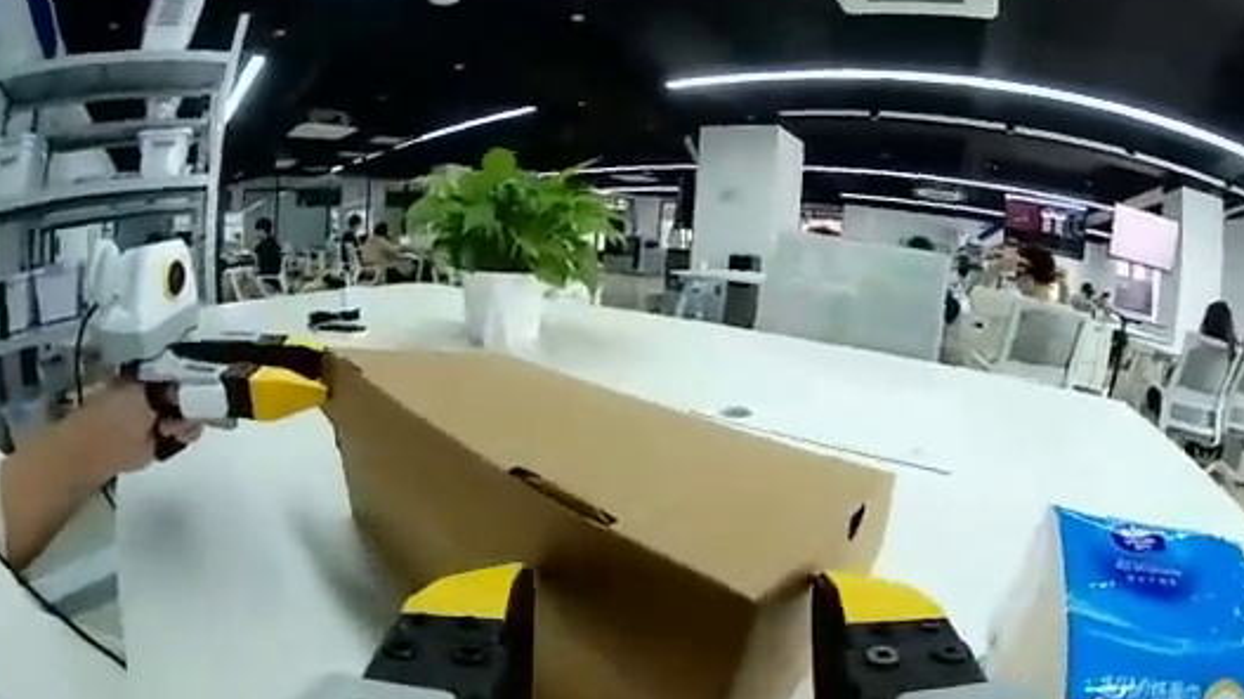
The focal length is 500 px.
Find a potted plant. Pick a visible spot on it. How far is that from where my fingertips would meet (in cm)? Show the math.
Where the fingertips would meet: at (698, 554), depth ≈ 12.8 cm
Potted plant: at (518, 230), depth ≈ 74.9 cm
Ahead = object depth - fingertip depth = 74.9 - 12.8 = 62.1 cm
Right of the fingertips ≈ -23.0 cm
Down from the fingertips ≈ -24.6 cm
Total distance = √(ahead² + right² + down²) = √(62.1² + (-23.0)² + (-24.6)²) = 70.6 cm
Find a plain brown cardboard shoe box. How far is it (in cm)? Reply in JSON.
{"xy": [676, 532], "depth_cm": 11.0}
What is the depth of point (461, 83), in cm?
400.5
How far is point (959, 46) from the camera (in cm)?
249.8
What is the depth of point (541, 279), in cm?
78.1
